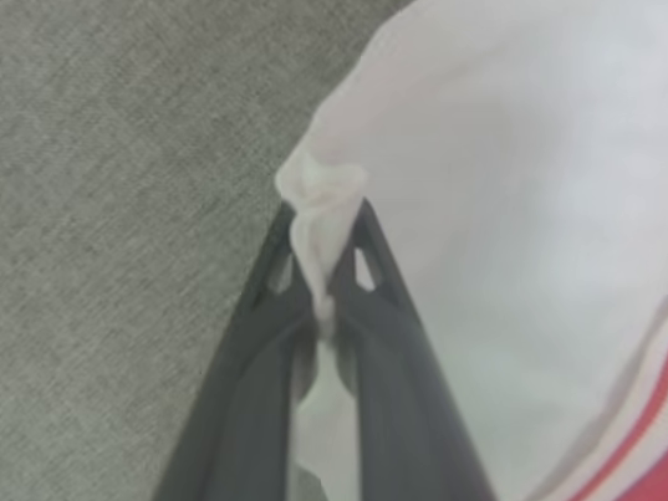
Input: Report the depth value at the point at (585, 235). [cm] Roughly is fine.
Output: 13
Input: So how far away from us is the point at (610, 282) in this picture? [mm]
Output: 128
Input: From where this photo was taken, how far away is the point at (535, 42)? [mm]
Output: 116
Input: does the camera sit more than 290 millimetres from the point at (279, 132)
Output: nope
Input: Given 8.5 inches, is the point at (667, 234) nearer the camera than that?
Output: yep
